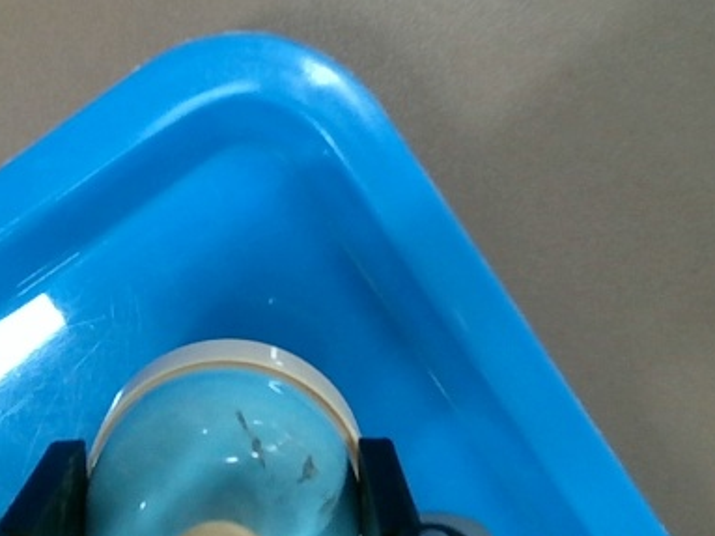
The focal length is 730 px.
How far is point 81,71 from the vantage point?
0.175 meters

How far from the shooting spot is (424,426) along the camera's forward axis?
0.643 feet

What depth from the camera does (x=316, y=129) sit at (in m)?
0.152

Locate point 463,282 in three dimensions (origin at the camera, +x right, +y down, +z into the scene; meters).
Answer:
(0.022, 0.003, 0.159)

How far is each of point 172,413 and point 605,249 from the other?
0.117 metres

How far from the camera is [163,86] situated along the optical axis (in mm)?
148

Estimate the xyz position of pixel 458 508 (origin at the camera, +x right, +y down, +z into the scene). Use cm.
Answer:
(2.6, 6.3, 20.0)

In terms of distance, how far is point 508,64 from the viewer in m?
0.183

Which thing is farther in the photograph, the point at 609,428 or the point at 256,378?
the point at 609,428

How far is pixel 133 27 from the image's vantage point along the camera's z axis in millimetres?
174

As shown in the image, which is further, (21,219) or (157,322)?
(157,322)

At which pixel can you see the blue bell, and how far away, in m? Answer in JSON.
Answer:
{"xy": [221, 475], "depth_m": 0.132}

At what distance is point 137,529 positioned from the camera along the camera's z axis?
0.132 metres

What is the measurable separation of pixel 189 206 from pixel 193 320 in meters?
0.030

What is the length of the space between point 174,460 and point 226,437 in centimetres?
1.0

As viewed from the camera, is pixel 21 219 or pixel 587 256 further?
pixel 587 256

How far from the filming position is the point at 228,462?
13.3 cm
